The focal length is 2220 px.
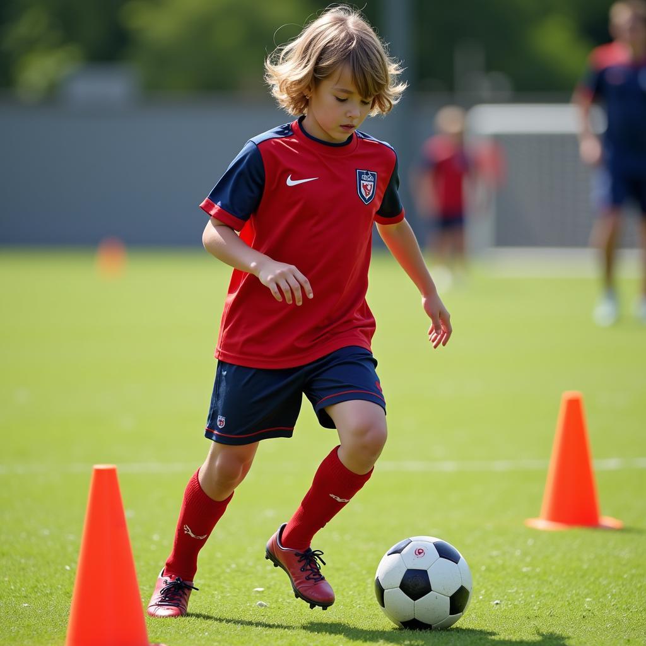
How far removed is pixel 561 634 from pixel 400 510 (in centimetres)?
336

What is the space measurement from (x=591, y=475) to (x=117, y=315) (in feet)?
58.3

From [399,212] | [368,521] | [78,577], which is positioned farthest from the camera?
[368,521]

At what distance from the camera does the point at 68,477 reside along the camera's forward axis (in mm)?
11633

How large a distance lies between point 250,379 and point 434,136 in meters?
50.7

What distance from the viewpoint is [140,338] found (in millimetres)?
23203

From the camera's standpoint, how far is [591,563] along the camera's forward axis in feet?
28.5

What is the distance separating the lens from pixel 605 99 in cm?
2264

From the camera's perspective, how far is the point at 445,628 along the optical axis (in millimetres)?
7211

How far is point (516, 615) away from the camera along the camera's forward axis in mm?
7418

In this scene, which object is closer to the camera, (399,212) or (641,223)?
(399,212)

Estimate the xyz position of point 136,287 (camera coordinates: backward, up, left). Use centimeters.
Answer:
(-3475, 55, 292)

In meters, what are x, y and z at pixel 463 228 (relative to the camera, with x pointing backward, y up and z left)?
(-37.72, 1.60, -2.38)

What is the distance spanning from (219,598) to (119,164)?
53.9m

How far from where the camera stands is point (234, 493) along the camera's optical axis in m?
11.3

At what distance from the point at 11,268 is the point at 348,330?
34.9m

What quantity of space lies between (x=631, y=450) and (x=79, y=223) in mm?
50011

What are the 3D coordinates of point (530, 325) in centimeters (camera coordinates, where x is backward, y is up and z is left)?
(-2495, -2, -233)

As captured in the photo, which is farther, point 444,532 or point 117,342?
point 117,342

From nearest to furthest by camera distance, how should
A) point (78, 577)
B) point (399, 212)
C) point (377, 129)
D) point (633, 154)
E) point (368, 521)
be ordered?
1. point (78, 577)
2. point (399, 212)
3. point (368, 521)
4. point (633, 154)
5. point (377, 129)

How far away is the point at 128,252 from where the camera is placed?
55594mm

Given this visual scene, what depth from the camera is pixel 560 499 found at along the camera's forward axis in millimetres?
9836

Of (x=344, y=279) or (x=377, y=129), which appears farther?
(x=377, y=129)
